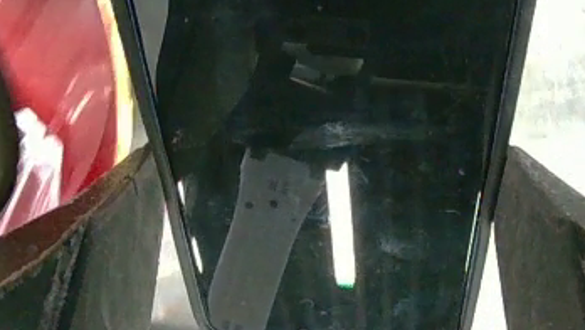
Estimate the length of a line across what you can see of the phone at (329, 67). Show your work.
Physical span ≈ 7.1 cm
Endpoints: (129, 65), (521, 69)
Span in the image = √((521 − 129)² + (69 − 65)²) = 392 px
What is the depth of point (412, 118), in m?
0.13
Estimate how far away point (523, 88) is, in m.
0.18
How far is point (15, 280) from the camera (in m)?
0.08
